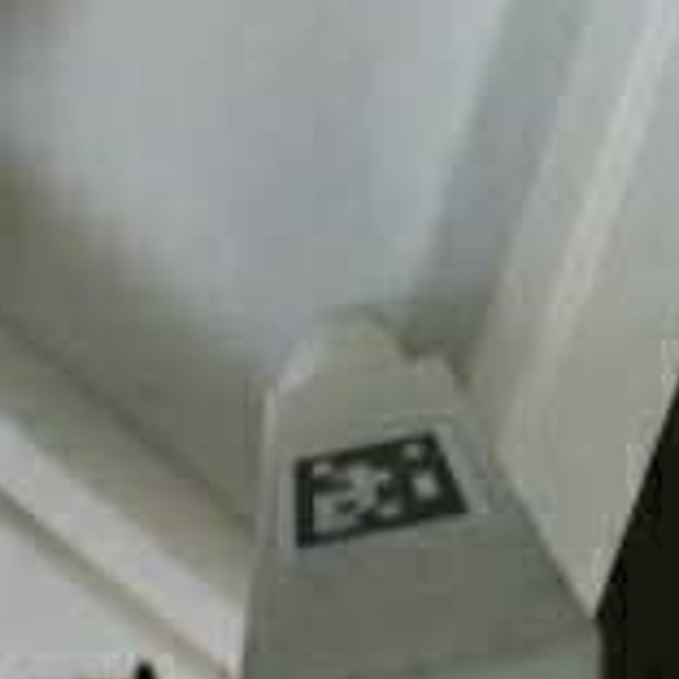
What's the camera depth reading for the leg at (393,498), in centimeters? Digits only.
8.7
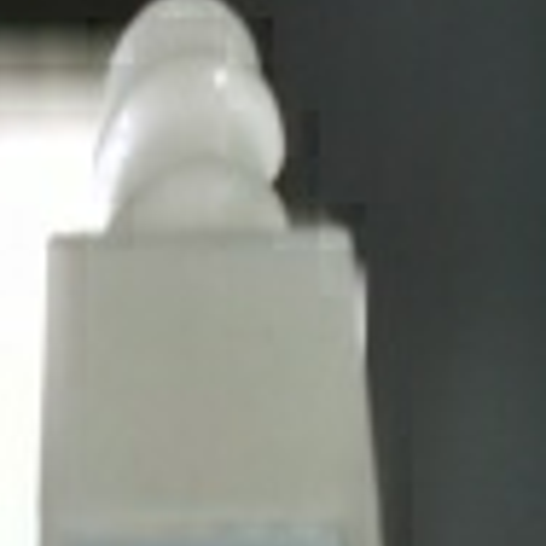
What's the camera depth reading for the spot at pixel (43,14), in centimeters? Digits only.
19.2
